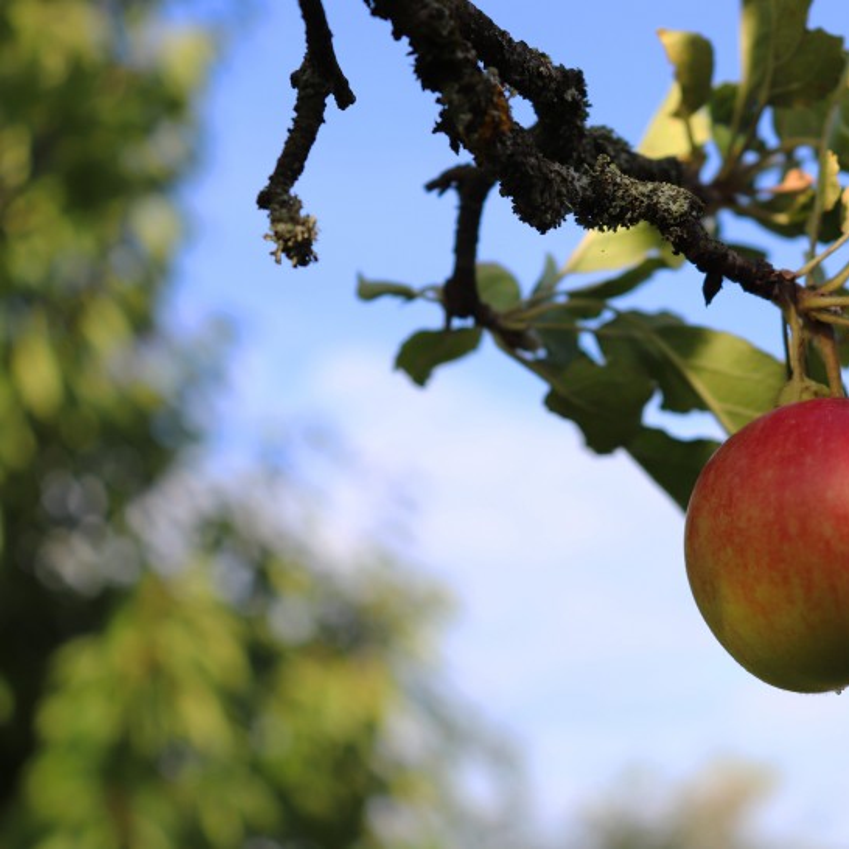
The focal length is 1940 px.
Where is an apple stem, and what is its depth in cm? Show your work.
Pixel: (795, 341)
Endpoints: (789, 300), (800, 381)
Span in the image = √((800 − 789)² + (381 − 300)²) = 82 px
Actual span ≈ 1.8 cm
Depth = focal length × actual span ÷ span in the image = 1940 × 1.8 ÷ 82 = 42.6 cm
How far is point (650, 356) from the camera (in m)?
0.51
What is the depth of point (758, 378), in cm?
48.6
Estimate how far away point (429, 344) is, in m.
0.53
